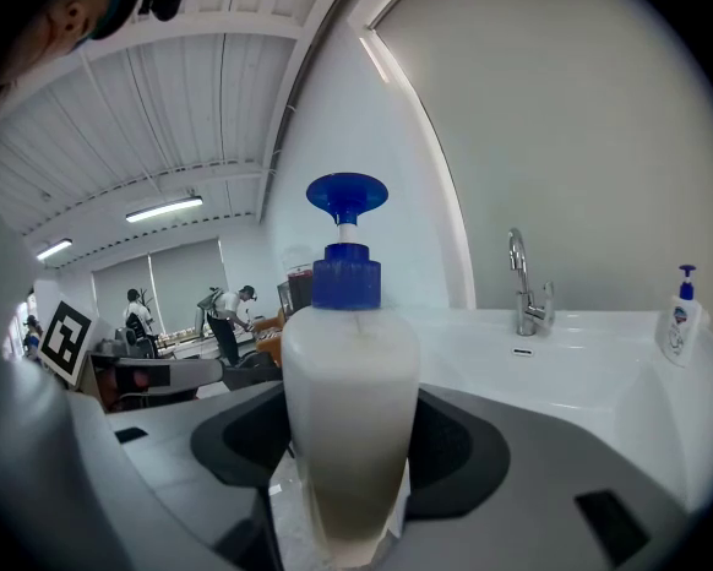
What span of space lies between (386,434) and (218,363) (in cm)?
17.2

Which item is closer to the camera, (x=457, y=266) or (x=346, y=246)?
(x=346, y=246)

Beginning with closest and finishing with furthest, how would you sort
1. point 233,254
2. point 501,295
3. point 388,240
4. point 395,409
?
point 395,409 → point 501,295 → point 388,240 → point 233,254

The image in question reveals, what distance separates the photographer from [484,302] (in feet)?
2.193

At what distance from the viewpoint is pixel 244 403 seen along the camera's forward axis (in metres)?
0.065

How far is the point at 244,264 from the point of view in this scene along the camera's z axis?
3.430 m

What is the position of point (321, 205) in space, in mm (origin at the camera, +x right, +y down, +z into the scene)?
(-19, -43, 94)

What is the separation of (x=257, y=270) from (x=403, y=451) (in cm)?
407.0

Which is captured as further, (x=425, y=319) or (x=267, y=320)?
(x=267, y=320)

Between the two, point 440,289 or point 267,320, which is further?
point 267,320

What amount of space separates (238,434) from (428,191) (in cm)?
73.4

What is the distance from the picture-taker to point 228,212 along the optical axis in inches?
121.02

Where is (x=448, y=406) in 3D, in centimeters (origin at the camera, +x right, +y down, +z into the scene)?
(3.9, 5.0, 6.5)

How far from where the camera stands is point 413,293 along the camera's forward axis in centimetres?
76.1

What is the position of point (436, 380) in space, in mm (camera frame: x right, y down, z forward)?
(164, 193, 338)

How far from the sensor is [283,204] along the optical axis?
2089mm

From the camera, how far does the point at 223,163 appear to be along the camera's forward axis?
184.3 cm

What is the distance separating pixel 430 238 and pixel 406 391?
25.74 inches

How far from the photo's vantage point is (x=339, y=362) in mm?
64

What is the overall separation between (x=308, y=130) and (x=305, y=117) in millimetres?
159

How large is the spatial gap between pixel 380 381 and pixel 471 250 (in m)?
0.781

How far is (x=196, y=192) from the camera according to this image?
213.1 centimetres

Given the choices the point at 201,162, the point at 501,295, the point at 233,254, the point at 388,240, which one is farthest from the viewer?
the point at 233,254
